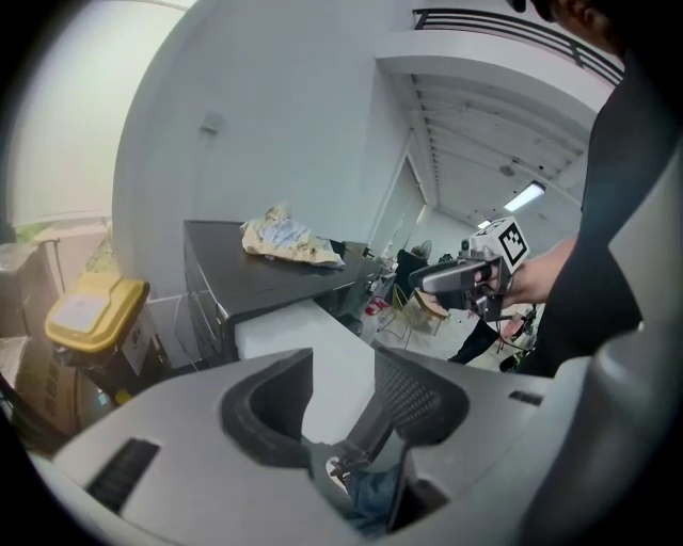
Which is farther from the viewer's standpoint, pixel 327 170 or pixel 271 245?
pixel 327 170

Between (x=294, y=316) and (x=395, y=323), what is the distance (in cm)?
248.1

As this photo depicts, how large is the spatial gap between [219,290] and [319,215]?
1160 mm

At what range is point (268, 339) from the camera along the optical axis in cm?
22.5

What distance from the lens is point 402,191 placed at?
2903mm

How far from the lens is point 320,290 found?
0.329 m

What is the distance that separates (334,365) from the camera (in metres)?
0.235

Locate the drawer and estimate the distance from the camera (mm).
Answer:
(287, 331), 255 mm

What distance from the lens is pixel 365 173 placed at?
4.783 ft

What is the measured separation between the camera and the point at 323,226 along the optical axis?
1381mm

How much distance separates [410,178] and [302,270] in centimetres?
346.8

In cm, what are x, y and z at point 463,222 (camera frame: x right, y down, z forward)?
(391.9, -159.8, 437.6)

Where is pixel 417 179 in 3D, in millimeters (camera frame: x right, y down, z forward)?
(1692, -2071, 3143)

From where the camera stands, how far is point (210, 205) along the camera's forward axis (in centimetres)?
61.2

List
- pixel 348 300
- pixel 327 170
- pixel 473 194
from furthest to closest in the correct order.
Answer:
pixel 473 194 > pixel 327 170 > pixel 348 300

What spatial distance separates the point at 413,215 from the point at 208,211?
504.3 centimetres

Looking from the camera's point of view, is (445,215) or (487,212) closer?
(487,212)

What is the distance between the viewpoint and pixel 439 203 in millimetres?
4844
